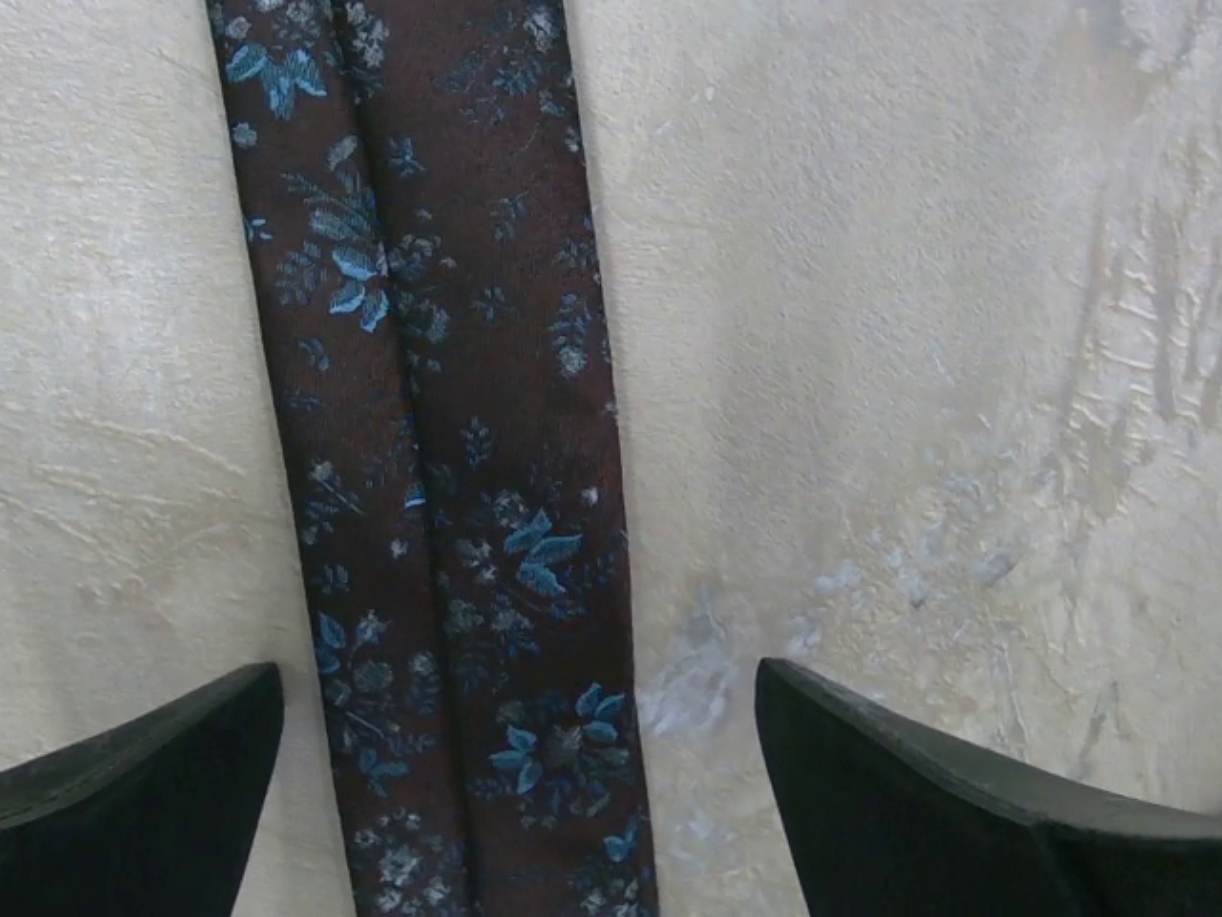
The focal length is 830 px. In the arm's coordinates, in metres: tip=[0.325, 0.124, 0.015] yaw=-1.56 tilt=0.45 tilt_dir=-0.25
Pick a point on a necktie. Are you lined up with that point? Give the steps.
Necktie: pixel (403, 128)
Going straight down, the gripper lands at: (515, 673)
Gap right in the image ~ -0.015 m
Gap up in the image ~ 0.089 m
Image right, in the arm's axes = (cos(yaw), sin(yaw)) = (cos(-1.56), sin(-1.56)) = (0.011, -1.000)
Image up, in the arm's axes = (-sin(yaw), cos(yaw)) = (1.000, 0.011)
Move = gap right * image right + gap up * image up = -0.015 * (0.011, -1.000) + 0.089 * (1.000, 0.011) = (0.089, 0.016) m
New position = tip + move = (0.325, 0.124) + (0.089, 0.016) = (0.414, 0.140) m
Length of the move = sqrt(0.089**2 + 0.016**2) = 0.090 m
Lined up (within 0.02 m)? 0.090 >= 0.02, so no
